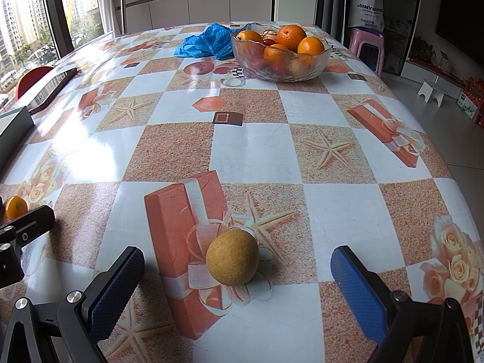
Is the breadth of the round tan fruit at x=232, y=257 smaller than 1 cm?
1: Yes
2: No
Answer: 2
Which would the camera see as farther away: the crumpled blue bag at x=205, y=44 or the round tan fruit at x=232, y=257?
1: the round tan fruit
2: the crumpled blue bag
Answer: 2
